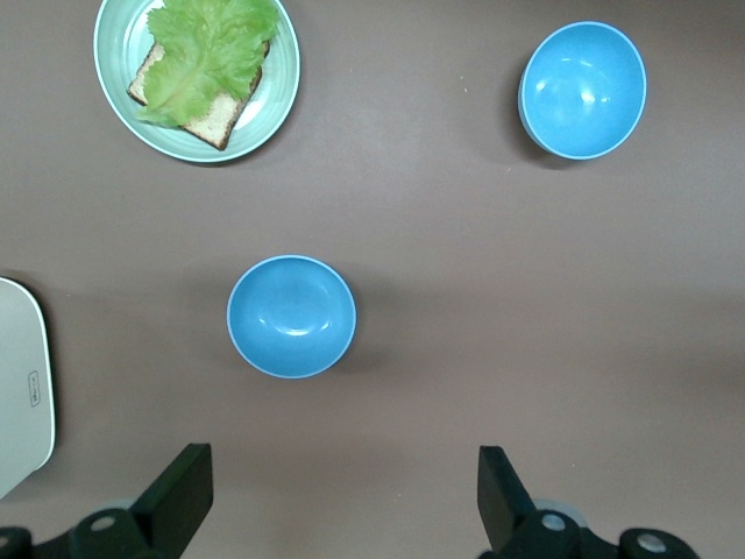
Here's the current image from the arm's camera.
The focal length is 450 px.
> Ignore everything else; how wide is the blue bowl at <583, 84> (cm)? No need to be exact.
13
